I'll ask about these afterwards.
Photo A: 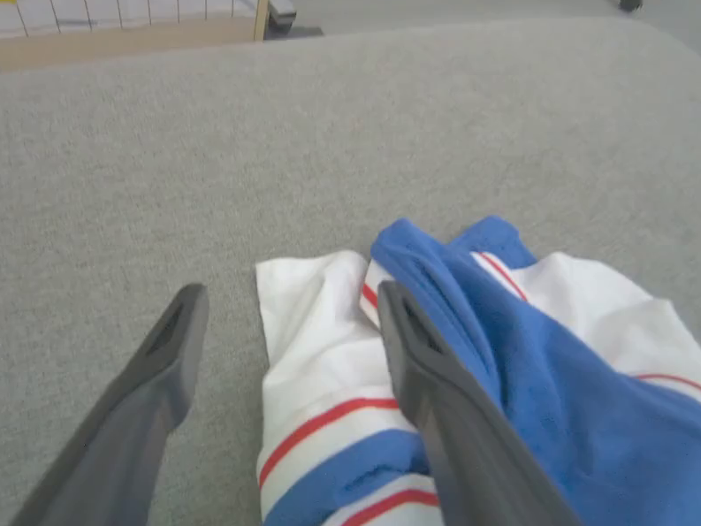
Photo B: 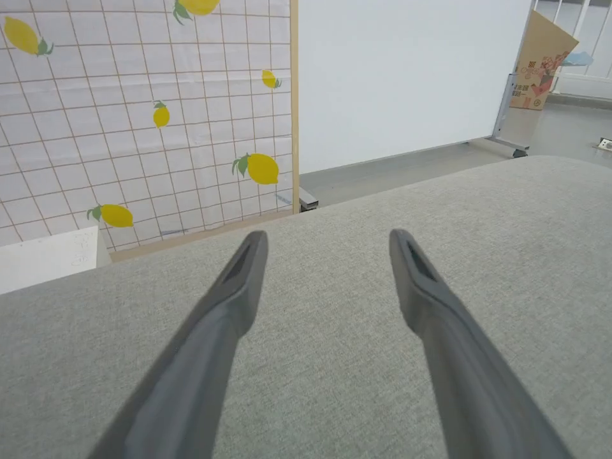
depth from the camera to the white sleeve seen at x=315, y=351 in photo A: 0.165 m
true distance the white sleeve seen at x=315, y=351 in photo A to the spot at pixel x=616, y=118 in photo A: 0.308 m
